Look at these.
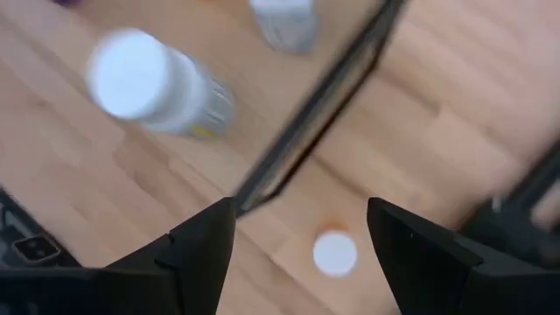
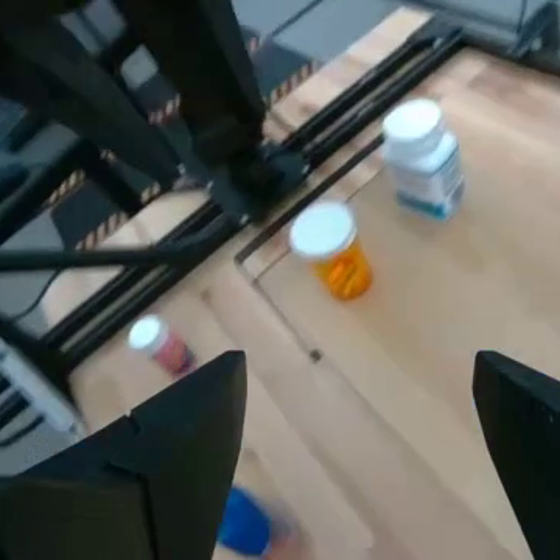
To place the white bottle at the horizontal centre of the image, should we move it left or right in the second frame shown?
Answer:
Left.
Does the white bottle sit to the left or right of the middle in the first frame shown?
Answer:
Left.
